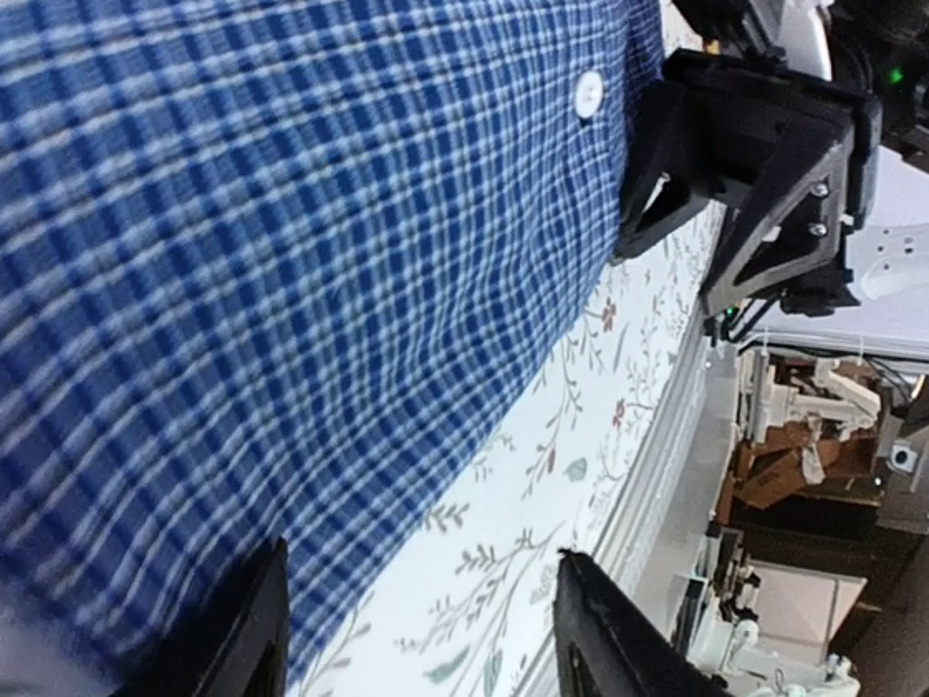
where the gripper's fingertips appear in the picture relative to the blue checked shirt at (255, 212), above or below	Below.
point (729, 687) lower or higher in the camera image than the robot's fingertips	Lower.
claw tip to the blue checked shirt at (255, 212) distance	3 in.
